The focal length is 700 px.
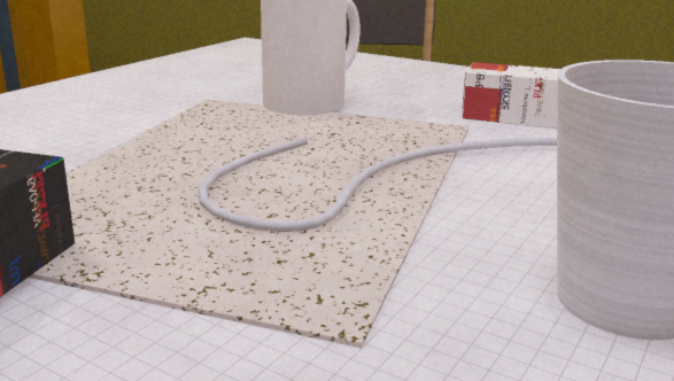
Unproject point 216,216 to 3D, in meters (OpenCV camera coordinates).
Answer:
(-0.071, 0.015, 0.408)

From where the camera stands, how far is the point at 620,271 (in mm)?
298

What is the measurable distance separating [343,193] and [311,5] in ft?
0.699

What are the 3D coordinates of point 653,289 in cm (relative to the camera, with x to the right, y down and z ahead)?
(13.2, 4.1, 29.7)

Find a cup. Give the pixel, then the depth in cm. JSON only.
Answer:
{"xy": [655, 186], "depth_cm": 27.6}

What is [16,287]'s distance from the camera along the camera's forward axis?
337 mm

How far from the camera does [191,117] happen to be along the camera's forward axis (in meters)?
0.599

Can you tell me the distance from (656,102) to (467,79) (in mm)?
273

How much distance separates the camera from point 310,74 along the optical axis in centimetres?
59.8

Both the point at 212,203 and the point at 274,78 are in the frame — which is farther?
the point at 274,78

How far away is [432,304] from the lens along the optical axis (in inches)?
13.07

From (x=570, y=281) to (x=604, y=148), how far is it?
0.071 metres

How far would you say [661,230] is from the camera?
283 mm

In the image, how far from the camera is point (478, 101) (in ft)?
1.992

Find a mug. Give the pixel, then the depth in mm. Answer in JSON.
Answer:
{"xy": [305, 45], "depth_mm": 588}

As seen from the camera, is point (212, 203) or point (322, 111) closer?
point (212, 203)

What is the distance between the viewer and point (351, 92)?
69.9 cm

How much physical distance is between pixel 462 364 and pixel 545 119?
354 millimetres
